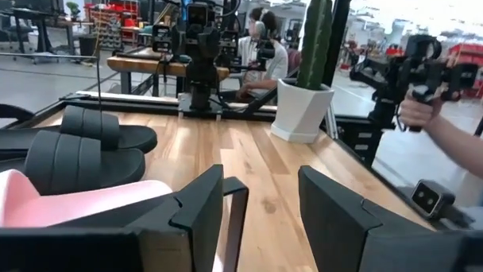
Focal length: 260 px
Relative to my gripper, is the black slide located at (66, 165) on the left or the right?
Left

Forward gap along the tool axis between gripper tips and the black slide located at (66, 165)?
14.9 centimetres

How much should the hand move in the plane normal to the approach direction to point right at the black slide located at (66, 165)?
20.0 centimetres left, 7.1 centimetres down

